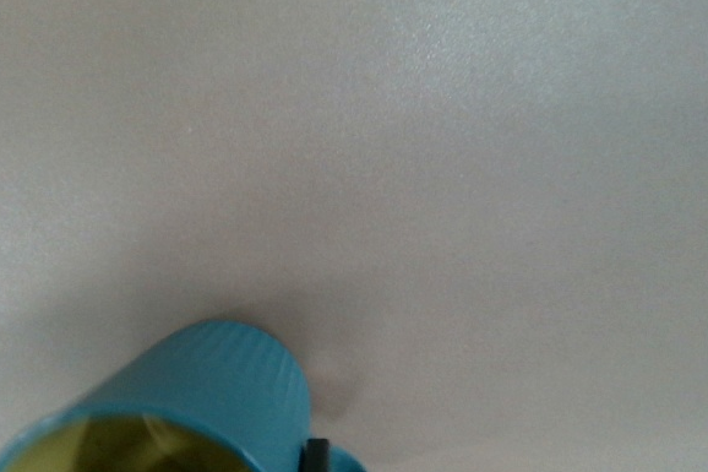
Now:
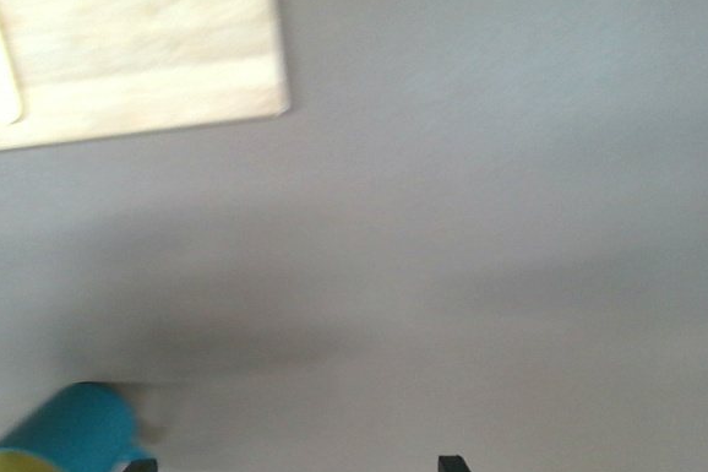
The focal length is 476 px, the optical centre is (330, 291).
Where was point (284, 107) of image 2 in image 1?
out of view
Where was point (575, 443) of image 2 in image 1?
out of view
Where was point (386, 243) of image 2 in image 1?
out of view
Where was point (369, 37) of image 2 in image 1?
out of view
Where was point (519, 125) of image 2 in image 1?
out of view
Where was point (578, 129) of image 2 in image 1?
out of view
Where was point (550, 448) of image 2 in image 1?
out of view
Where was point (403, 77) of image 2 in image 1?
out of view
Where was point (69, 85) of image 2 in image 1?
out of view
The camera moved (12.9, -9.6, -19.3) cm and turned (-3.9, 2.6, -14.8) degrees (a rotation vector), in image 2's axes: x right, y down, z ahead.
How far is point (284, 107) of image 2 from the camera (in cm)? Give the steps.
Match in image 1: out of view, so can't triangulate
Depth by eye ≈ 32.5 cm
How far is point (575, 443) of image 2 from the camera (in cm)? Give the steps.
Match in image 1: out of view, so can't triangulate
Depth by eye ≈ 40.0 cm
